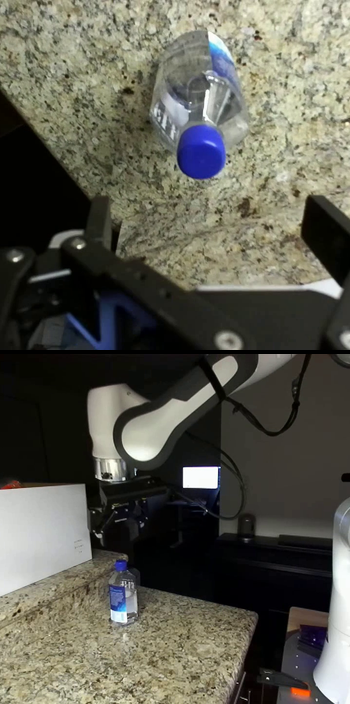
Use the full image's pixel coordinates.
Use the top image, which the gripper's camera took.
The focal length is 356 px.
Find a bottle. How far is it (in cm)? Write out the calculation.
Position in the image: (200, 107)
Edge pixels: (150, 117), (241, 94)
Size in the image = sqrt((241 - 150)**2 + (117 - 94)**2) = 94 px
True size ~ 6.7 cm
Distance from the camera = focal length * true size / size in the image = 356 * 6.7 / 94 = 25.4 cm
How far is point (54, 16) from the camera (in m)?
0.35
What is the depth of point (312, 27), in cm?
33.2
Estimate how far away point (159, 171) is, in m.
0.45
